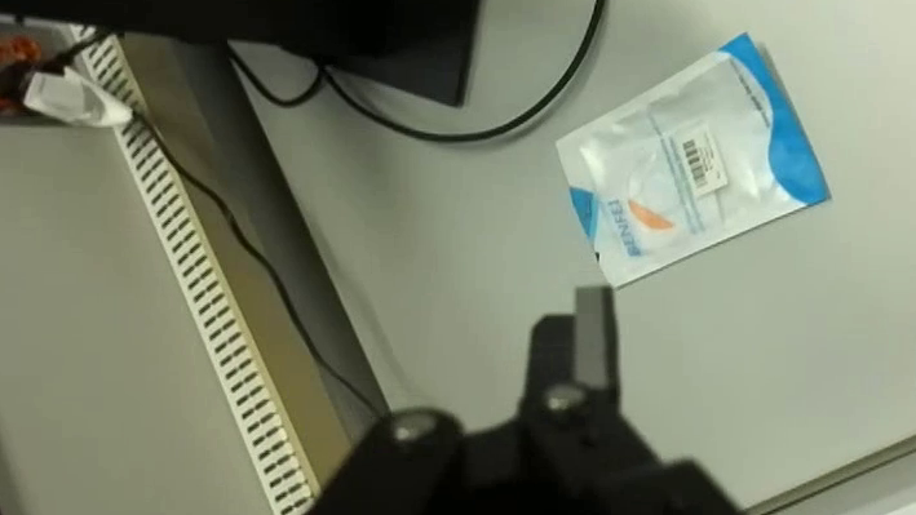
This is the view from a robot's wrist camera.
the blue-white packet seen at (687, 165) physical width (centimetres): 13.8
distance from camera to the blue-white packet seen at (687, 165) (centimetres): 75.7
